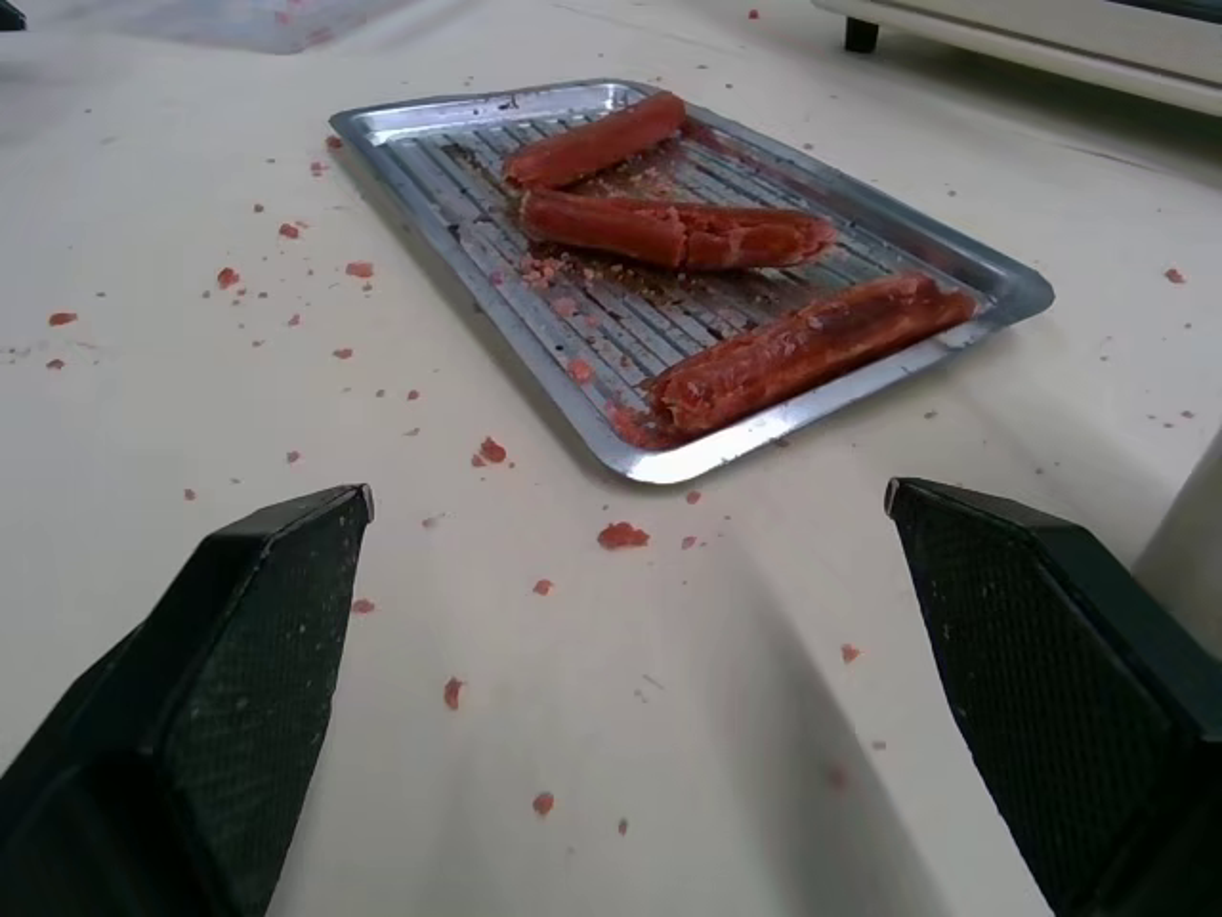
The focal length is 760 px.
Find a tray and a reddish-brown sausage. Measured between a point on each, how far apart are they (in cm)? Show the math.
Tray: pixel (434, 151), depth ≈ 28.1 cm
Reddish-brown sausage: pixel (558, 161), depth ≈ 25.6 cm
Offset across the image ≈ 5.0 cm
Depth offset = 28.1 - 25.6 = 2.5 cm
Distance = √(offset across the image² + depth offset²) = √(5.0² + 2.5²) = 5.6 cm
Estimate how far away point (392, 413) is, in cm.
17.4
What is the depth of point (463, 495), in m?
0.15
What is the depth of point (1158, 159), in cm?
30.8
